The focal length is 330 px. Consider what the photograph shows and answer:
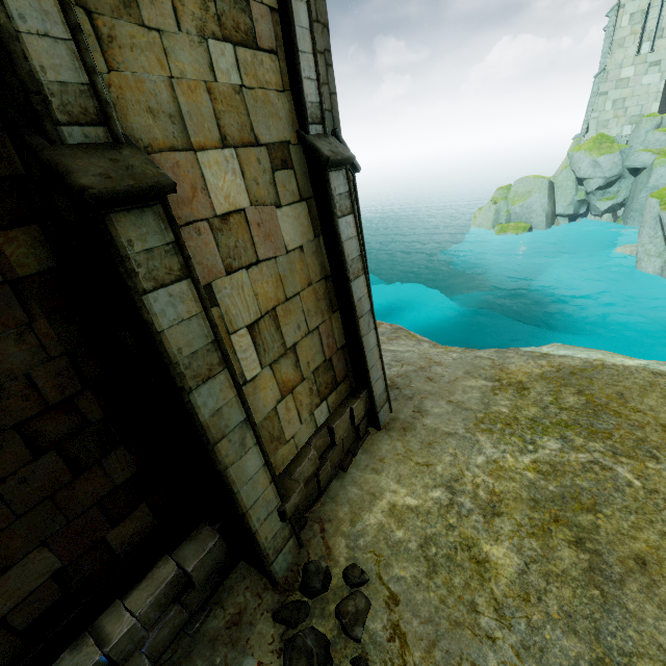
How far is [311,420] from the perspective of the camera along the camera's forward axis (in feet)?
20.7

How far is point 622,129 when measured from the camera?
3472cm

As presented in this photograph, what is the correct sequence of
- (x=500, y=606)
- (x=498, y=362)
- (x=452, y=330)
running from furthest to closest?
(x=452, y=330) → (x=498, y=362) → (x=500, y=606)

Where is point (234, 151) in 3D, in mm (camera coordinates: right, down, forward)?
(-1330, -2456, 4504)

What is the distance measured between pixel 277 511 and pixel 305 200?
16.7ft

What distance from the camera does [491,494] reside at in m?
6.13

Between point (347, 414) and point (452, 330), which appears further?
point (452, 330)

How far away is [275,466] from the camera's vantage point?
5586 millimetres

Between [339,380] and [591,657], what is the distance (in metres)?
5.20

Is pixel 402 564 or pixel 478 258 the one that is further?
pixel 478 258

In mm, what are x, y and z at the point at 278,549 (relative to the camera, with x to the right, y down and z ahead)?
(-850, 3375, 5180)

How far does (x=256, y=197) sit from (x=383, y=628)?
6.32 metres

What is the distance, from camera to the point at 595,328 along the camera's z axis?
22250 mm

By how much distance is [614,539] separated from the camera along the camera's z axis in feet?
17.3

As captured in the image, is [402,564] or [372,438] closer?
[402,564]

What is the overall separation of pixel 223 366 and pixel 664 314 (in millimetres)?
27927

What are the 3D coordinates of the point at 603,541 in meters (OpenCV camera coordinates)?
(4.28, 3.30, 5.27)

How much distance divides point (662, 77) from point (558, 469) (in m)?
46.5

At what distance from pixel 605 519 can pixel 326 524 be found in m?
4.68

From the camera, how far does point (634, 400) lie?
7684 mm

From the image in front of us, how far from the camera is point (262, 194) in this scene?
195 inches

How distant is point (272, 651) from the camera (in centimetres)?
448

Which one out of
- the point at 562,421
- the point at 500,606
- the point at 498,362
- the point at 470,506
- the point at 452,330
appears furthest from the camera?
the point at 452,330
